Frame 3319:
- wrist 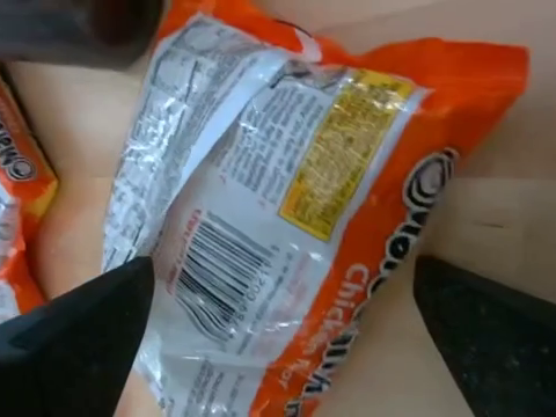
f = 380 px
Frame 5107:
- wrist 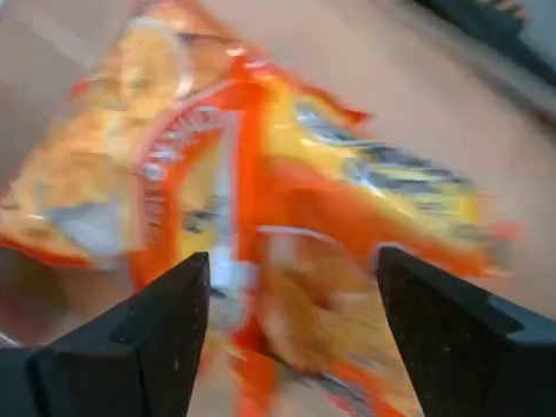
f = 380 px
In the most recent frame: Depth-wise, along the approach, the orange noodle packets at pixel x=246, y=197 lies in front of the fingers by 0.046 metres.
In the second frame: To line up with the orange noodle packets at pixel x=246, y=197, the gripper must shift left.
